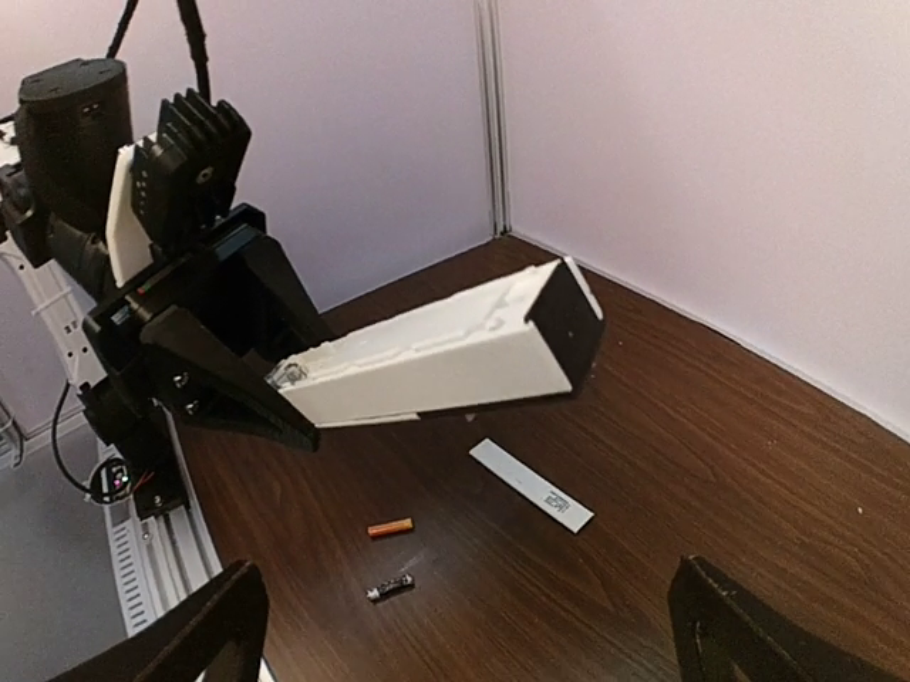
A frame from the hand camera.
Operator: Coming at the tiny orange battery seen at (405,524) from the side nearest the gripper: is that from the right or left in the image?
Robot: Right
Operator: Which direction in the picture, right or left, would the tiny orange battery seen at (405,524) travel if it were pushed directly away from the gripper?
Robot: Left
